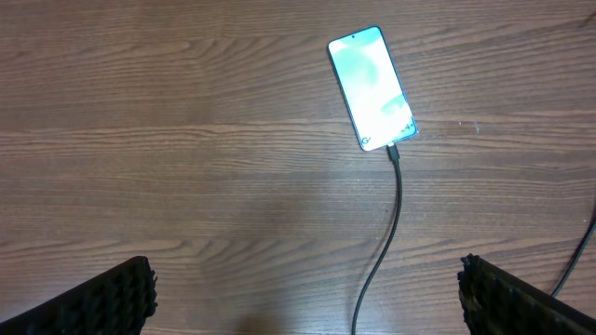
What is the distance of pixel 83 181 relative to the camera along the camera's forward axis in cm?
43.8

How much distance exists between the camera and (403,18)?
41.0 cm

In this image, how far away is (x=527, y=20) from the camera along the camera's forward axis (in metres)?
0.396

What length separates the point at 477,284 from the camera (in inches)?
3.17

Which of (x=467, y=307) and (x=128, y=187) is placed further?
(x=128, y=187)

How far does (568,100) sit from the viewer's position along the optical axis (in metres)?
0.387

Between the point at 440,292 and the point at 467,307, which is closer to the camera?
the point at 467,307

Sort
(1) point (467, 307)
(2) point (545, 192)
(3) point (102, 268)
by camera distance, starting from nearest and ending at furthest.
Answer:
(1) point (467, 307) < (2) point (545, 192) < (3) point (102, 268)

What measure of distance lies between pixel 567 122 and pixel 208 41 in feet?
1.618

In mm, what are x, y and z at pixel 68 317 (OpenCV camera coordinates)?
(-49, 32, 64)

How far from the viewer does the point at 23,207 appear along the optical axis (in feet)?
1.457

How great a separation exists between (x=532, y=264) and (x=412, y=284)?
15.3 cm

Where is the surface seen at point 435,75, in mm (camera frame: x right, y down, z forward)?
(182, -123, 402)

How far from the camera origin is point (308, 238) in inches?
15.99

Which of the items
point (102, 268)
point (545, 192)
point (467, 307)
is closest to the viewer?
point (467, 307)

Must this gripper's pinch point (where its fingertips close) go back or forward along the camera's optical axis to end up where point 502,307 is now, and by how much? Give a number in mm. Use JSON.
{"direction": "back", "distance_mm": 24}

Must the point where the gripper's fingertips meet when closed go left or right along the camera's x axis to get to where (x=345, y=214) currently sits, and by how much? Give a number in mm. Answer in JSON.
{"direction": "right", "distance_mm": 62}

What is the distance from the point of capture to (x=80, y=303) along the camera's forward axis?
6.7 centimetres

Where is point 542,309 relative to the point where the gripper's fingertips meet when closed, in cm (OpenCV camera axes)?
(5.2, -0.4, -3.2)

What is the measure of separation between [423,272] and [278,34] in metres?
0.375

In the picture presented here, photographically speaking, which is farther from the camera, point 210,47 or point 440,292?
point 210,47

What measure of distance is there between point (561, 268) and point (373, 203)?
0.808 feet

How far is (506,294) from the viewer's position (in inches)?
2.72

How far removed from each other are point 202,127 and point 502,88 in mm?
407

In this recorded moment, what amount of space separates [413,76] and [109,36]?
44.3cm

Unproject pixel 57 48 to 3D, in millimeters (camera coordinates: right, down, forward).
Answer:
(-363, -179, 451)

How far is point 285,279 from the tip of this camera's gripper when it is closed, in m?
0.332
